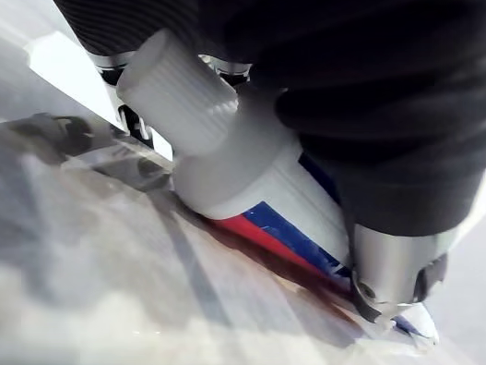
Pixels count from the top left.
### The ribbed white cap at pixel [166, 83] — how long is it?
~33 millimeters

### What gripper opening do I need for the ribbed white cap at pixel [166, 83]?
~23 millimeters

